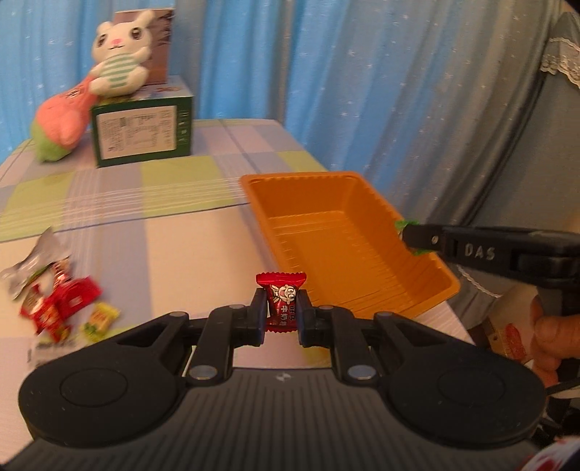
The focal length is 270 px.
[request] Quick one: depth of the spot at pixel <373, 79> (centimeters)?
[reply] 73.8cm.
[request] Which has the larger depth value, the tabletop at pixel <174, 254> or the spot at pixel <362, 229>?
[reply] The spot at pixel <362, 229>.
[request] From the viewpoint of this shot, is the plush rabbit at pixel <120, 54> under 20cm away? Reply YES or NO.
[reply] NO.
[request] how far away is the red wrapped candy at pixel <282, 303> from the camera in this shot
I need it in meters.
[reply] 0.144m.
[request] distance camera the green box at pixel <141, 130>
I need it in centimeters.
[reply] 44.1cm.
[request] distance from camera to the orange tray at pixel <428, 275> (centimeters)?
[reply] 32.6cm.
